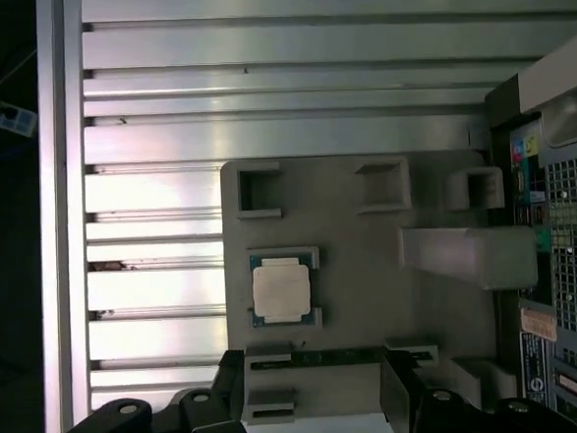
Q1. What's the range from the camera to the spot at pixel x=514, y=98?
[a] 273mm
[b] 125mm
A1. a

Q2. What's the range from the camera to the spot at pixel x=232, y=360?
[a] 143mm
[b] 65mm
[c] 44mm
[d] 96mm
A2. a

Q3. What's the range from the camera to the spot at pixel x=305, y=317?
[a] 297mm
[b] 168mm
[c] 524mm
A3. a

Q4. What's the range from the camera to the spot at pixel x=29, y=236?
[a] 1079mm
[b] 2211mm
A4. a

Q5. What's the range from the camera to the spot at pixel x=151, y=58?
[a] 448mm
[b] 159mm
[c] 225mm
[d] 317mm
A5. d

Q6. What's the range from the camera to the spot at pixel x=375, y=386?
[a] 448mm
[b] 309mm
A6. b

